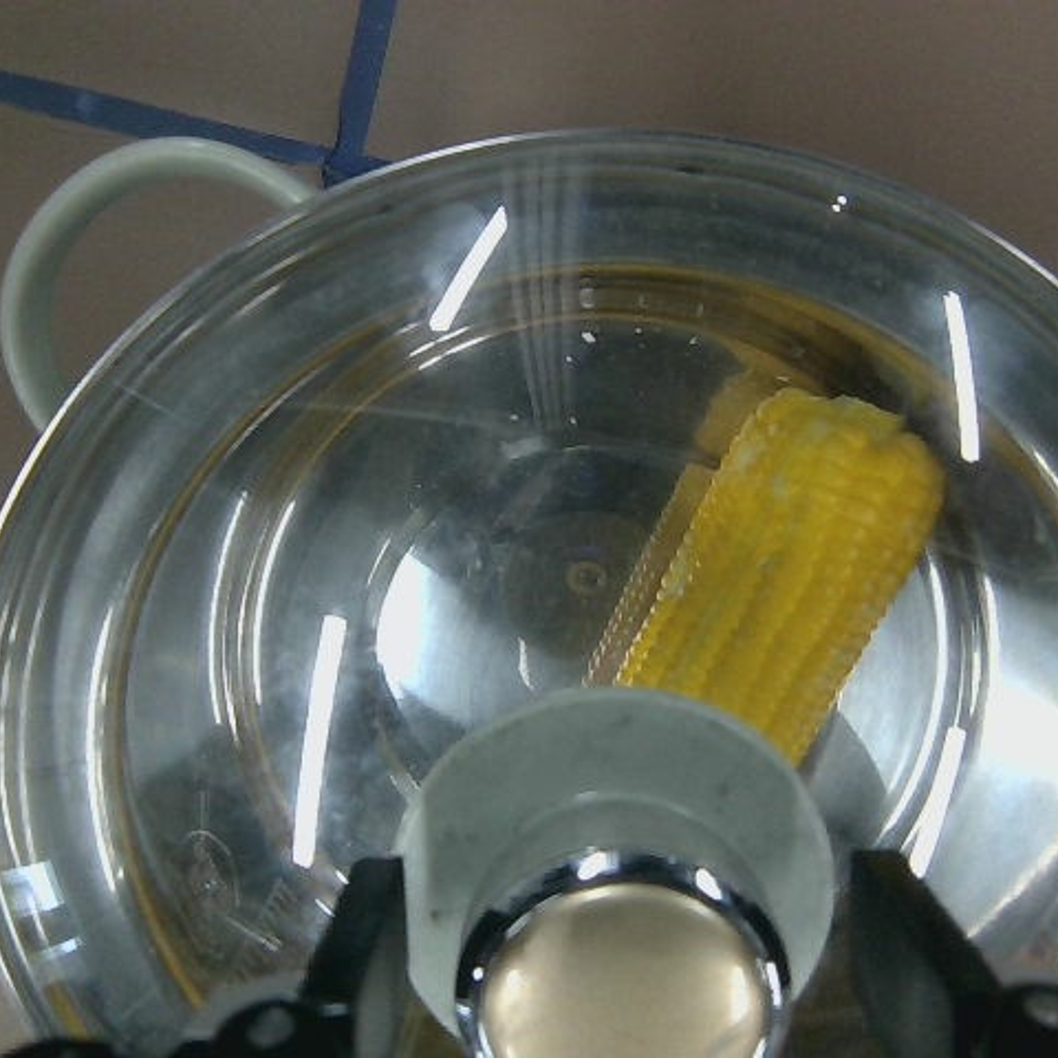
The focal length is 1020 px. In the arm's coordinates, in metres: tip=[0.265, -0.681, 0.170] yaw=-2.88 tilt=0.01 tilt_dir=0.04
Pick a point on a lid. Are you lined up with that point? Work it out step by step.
Lid: pixel (336, 512)
Going straight down, the gripper lands at: (625, 901)
Gap right in the picture ~ -0.064 m
Gap up in the picture ~ 0.054 m
Picture right, in the arm's axes = (cos(yaw), sin(yaw)) = (cos(-2.88), sin(-2.88)) = (-0.966, -0.259)
Picture up, in the arm's axes = (-sin(yaw), cos(yaw)) = (0.259, -0.966)
Move = gap right * picture right + gap up * picture up = -0.064 * (-0.966, -0.259) + 0.054 * (0.259, -0.966) = (0.076, -0.036) m
New position = tip + move = (0.265, -0.681) + (0.076, -0.036) = (0.341, -0.717) m
Length of the move = sqrt(0.076**2 + (-0.036)**2) = 0.084 m
Lined up (within 0.02 m)? 0.084 >= 0.02, so no
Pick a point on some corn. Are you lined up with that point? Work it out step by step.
Corn: pixel (812, 523)
Going straight down, the gripper lands at: (625, 901)
Gap right in the picture ~ 0.047 m
Gap up in the picture ~ 0.052 m
Picture right, in the arm's axes = (cos(yaw), sin(yaw)) = (cos(-2.88), sin(-2.88)) = (-0.966, -0.259)
Picture up, in the arm's axes = (-sin(yaw), cos(yaw)) = (0.259, -0.966)
Move = gap right * picture right + gap up * picture up = 0.047 * (-0.966, -0.259) + 0.052 * (0.259, -0.966) = (-0.032, -0.062) m
New position = tip + move = (0.265, -0.681) + (-0.032, -0.062) = (0.233, -0.743) m
Length of the move = sqrt((-0.032)**2 + (-0.062)**2) = 0.070 m
Lined up (within 0.02 m)? 0.070 >= 0.02, so no
